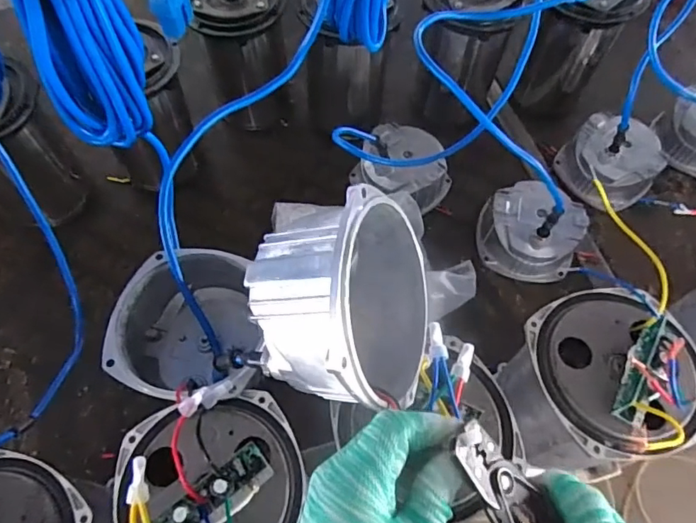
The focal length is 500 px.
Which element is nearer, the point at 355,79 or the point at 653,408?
the point at 653,408

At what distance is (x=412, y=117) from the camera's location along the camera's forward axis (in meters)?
0.863

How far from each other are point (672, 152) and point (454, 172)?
343 mm

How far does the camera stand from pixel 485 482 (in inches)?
10.72

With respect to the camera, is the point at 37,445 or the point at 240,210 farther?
the point at 240,210

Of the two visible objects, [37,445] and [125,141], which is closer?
[125,141]

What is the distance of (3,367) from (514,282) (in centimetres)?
68.1

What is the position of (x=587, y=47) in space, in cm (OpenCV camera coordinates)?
(35.2, -31.4, 74.2)

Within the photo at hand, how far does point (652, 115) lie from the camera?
80.3 centimetres

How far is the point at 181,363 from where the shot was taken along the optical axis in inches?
18.19

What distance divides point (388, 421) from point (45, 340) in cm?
57.0

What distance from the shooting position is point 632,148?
73.4 cm

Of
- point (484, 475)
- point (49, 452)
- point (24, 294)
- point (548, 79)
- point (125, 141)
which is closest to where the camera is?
point (484, 475)

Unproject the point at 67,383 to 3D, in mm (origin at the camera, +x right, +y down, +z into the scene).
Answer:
(-346, 150, 608)

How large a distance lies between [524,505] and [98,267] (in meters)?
0.649

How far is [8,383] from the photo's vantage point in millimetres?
619

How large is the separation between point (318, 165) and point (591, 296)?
47.8 centimetres

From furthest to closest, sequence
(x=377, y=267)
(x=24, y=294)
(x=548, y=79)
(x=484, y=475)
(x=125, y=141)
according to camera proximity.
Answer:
(x=548, y=79)
(x=24, y=294)
(x=125, y=141)
(x=377, y=267)
(x=484, y=475)

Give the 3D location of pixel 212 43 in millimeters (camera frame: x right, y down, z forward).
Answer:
(-189, -303, 684)

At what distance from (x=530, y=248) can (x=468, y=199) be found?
0.181 m

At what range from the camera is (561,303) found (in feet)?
1.422

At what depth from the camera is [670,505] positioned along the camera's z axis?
4.506 feet

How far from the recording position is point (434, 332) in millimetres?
320
